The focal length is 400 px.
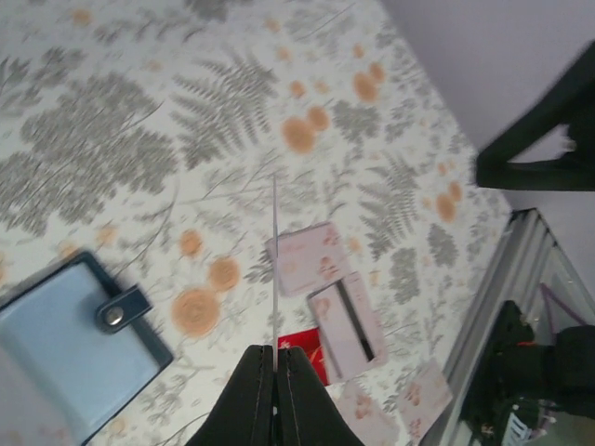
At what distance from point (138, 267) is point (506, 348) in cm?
47.0

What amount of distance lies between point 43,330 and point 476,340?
0.49m

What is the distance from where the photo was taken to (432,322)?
1.612 ft

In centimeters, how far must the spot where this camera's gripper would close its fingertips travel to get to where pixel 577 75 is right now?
16.6

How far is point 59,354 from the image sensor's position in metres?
0.24

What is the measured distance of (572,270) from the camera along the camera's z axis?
0.75m

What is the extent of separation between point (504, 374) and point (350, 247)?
0.26 meters

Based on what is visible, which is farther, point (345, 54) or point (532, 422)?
point (532, 422)

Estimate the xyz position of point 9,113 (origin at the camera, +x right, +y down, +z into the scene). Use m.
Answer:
(-0.204, -0.077, 0.268)

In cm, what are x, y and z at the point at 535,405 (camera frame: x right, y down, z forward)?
(32.2, 24.9, 56.8)

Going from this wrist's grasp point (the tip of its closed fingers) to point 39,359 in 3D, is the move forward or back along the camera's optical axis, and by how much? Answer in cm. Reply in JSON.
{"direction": "forward", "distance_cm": 14.0}

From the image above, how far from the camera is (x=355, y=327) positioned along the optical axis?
1.343ft

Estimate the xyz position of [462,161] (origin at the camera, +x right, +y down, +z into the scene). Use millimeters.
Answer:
(246, -93, 621)

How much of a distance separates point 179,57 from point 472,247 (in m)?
0.46

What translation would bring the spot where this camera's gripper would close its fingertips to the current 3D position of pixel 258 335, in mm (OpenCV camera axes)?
(-29, 64, 253)

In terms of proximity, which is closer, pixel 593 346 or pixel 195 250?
pixel 195 250

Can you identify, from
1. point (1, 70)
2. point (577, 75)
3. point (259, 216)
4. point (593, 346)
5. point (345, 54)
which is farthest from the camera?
point (345, 54)

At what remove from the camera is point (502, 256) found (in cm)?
63.4

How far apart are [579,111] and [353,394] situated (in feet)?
1.03

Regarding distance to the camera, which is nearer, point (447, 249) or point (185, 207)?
point (185, 207)

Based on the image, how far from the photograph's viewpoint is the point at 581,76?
0.546ft

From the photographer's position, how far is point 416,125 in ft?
1.87

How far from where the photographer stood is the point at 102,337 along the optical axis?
261 mm

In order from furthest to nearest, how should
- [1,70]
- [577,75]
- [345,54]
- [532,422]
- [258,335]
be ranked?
[532,422] > [345,54] > [258,335] > [1,70] > [577,75]

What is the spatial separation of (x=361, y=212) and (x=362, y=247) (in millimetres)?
41

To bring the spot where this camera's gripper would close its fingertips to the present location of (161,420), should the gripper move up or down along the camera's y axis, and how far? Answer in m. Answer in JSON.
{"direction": "down", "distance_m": 0.109}

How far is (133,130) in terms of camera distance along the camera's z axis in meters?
0.32
